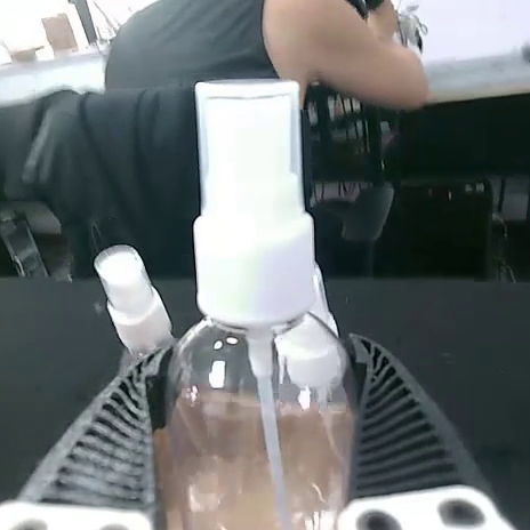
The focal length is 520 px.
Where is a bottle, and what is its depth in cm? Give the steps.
Pixel: (135, 305)
Edges: (108, 309), (158, 295)
Apparent span = √((158 - 108)² + (309 - 295)²) = 52 px
Real span ≈ 2.1 cm
Distance = focal length × real span / apparent span = 520 × 2.1 / 52 = 21.0 cm
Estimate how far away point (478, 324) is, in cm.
34.9
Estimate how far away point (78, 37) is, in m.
2.357
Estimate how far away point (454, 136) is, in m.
1.604
